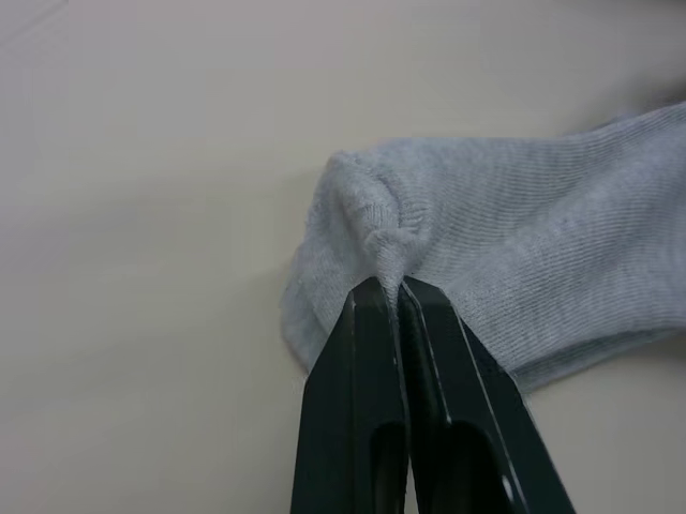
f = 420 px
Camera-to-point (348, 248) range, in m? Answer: 0.105 meters
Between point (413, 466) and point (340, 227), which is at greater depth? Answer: point (340, 227)
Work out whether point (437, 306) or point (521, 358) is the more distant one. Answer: point (521, 358)
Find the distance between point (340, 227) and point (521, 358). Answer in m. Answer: 0.055 meters
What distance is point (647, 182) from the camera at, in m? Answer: 0.122 meters
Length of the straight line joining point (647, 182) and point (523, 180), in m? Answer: 0.037 meters
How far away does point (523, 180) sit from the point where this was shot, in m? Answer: 0.123 meters
